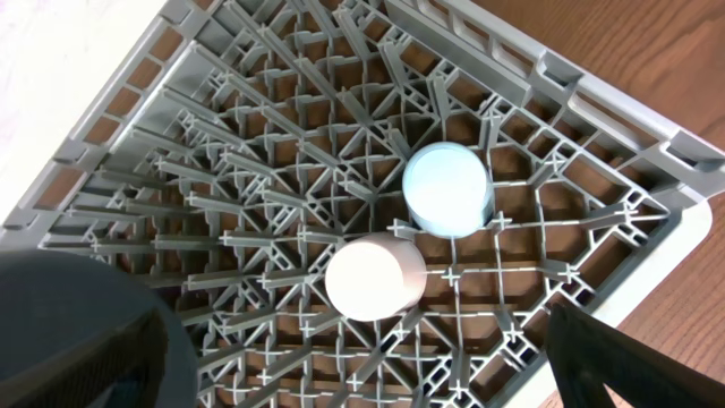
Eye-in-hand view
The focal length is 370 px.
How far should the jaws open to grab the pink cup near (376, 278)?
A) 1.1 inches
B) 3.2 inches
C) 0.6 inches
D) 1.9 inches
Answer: B
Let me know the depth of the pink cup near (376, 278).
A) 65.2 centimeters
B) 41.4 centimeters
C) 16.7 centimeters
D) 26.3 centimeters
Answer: D
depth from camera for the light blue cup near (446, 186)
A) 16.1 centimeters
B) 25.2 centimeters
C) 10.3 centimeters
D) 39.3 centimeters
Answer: B
